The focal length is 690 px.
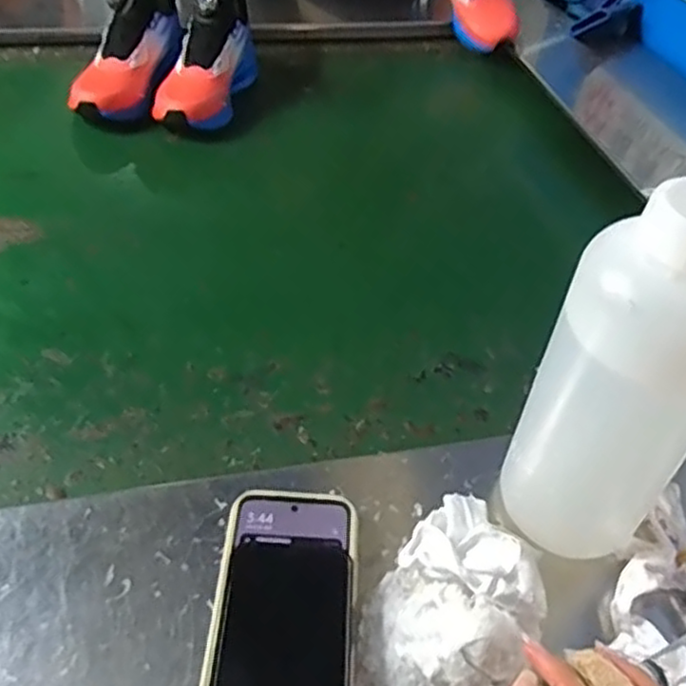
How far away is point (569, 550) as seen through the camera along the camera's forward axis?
0.447 m

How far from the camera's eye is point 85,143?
2.755 ft

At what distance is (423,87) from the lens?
3.564 feet

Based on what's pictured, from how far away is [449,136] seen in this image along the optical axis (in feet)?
3.610

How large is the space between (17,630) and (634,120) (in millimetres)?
1118

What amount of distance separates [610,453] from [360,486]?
0.173 m

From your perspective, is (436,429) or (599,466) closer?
(599,466)

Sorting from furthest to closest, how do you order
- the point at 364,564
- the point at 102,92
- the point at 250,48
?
the point at 250,48, the point at 102,92, the point at 364,564

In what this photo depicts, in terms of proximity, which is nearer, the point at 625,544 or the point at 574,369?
the point at 574,369

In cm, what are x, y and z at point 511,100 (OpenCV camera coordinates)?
(26.6, -38.3, 105.4)

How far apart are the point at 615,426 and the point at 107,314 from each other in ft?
1.471

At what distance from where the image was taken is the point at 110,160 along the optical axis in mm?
823

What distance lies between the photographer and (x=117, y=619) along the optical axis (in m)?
0.416

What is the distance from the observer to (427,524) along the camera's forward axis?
415mm

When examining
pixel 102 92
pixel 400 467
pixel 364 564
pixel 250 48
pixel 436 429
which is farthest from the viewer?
pixel 250 48

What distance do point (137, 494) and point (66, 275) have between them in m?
0.283

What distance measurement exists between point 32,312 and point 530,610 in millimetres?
481

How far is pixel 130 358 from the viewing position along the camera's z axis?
0.596 m

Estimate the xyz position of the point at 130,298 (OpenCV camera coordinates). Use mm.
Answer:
(-199, -42, 644)

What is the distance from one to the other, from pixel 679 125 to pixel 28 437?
3.241 ft

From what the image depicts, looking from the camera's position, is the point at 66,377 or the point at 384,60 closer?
the point at 66,377

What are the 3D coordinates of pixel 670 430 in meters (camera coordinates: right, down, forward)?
(0.175, 0.046, 0.369)

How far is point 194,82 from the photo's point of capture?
0.842 meters
